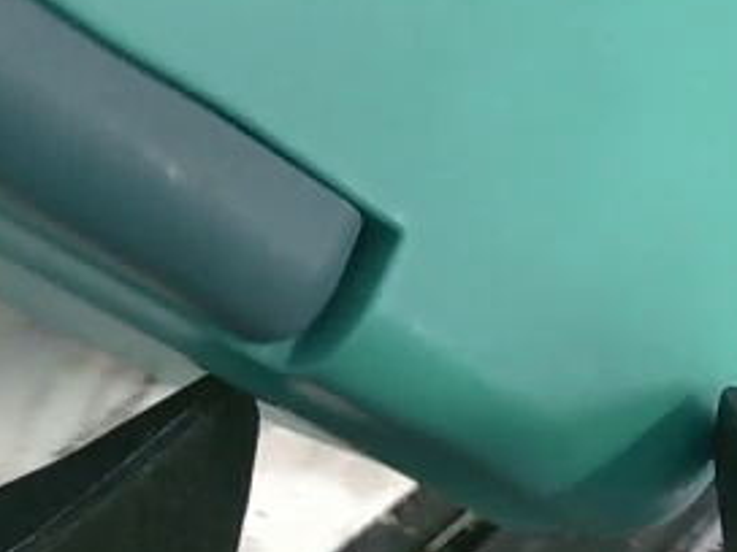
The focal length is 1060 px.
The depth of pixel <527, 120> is 124mm.
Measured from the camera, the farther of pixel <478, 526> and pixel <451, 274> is pixel <478, 526>.
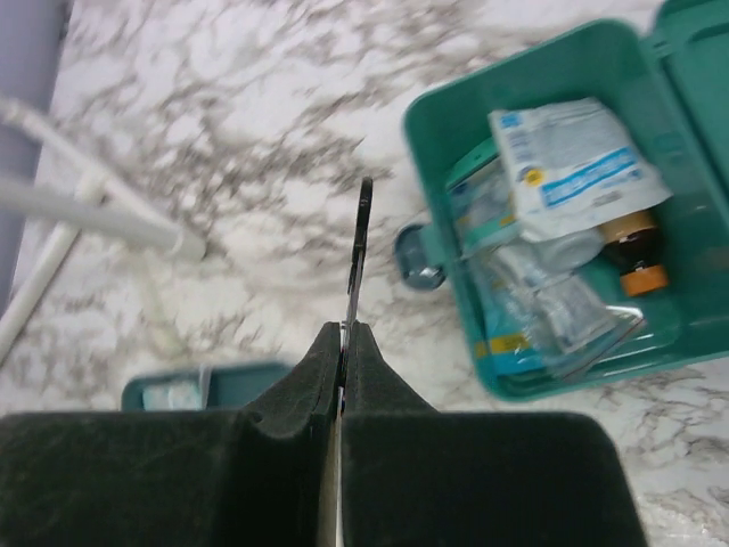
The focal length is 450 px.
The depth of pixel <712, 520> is 315mm.
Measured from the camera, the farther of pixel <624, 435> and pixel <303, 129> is pixel <303, 129>.
